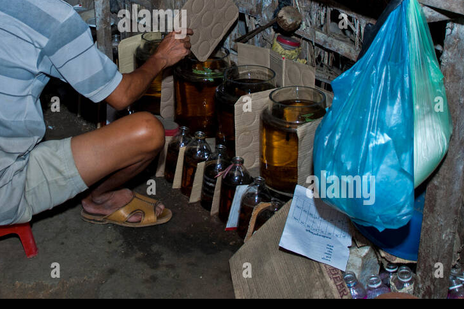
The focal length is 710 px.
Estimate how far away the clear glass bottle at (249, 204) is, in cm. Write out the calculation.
Edges: (268, 188), (237, 230)
Physical size ≈ 22.4 cm
Size in pixels = √((268 - 237)² + (230 - 188)²) = 52 px
Depth = focal length · physical size / size in pixels = 710 · 22.4 / 52 = 305.8 cm
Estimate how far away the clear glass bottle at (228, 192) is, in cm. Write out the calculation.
Edges: (244, 167), (218, 217)
Physical size ≈ 25.0 cm
Size in pixels = √((244 - 218)² + (217 - 167)²) = 56 px
Depth = focal length · physical size / size in pixels = 710 · 25.0 / 56 = 317.0 cm
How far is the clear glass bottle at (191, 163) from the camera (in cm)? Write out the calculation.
Edges: (206, 135), (180, 188)
Physical size ≈ 28.1 cm
Size in pixels = √((206 - 180)² + (188 - 135)²) = 59 px
Depth = focal length · physical size / size in pixels = 710 · 28.1 / 59 = 338.2 cm
